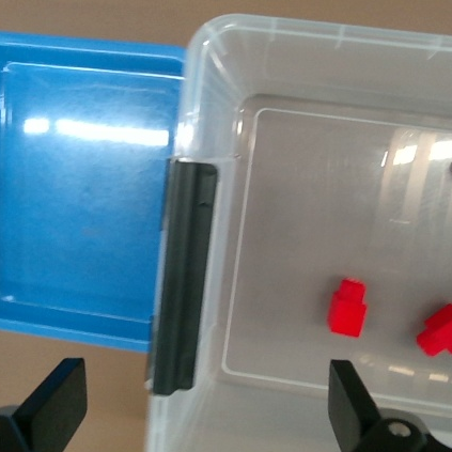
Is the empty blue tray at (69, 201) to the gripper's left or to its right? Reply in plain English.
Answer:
The lateral correction needed for the empty blue tray is to the left.
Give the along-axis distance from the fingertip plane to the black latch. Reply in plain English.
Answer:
Measured along the approach axis, the fingertips are short of the black latch by 144 mm.
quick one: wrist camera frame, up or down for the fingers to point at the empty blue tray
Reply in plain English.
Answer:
To aim directly at the empty blue tray, the end effector must shift, in its own camera frame, up.
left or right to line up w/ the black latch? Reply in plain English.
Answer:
Relative to the gripper, the black latch is on the left.
